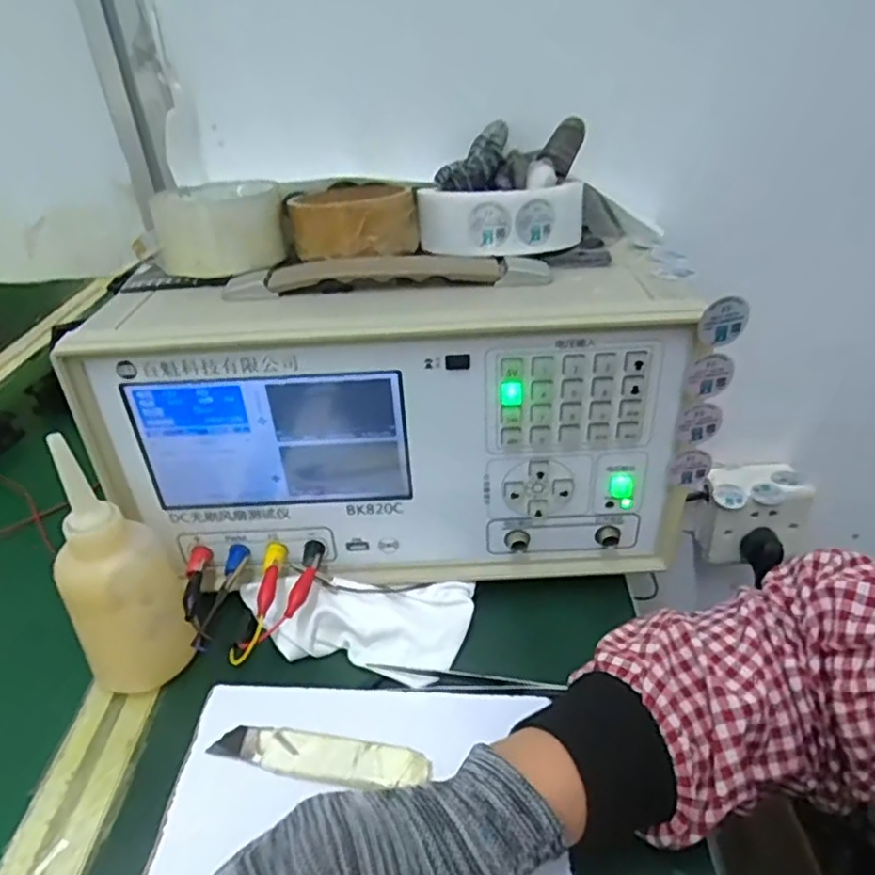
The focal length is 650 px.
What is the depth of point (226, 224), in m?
0.40
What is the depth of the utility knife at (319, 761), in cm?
33.2
